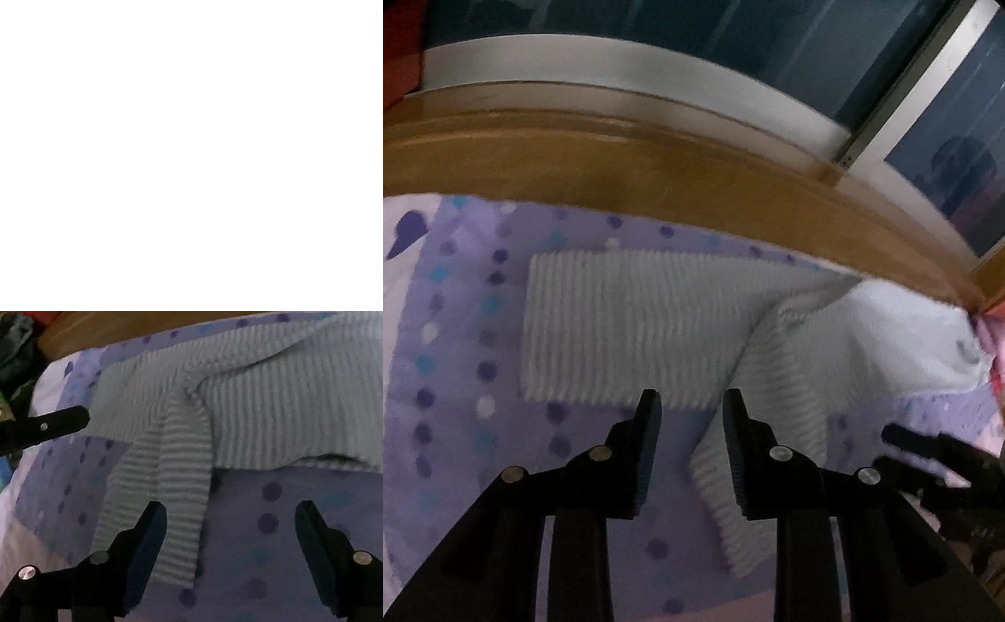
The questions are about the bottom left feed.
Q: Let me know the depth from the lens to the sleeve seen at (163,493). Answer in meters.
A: about 0.186 meters
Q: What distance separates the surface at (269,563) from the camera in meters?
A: about 0.129 meters
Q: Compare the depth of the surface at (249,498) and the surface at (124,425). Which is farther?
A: the surface at (124,425)
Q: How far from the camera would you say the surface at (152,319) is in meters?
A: about 0.251 meters
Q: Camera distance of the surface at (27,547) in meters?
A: about 0.267 meters
